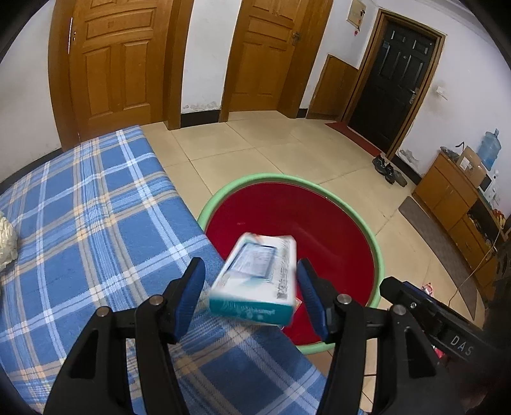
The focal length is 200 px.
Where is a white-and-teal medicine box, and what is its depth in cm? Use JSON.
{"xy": [255, 281], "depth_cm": 10.4}
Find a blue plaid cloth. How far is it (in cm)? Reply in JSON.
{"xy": [96, 223], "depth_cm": 15.3}
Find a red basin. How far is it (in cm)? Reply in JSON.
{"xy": [319, 223], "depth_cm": 32.2}
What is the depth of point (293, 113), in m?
1.995
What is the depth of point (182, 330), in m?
0.069
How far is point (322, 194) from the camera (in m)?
0.292
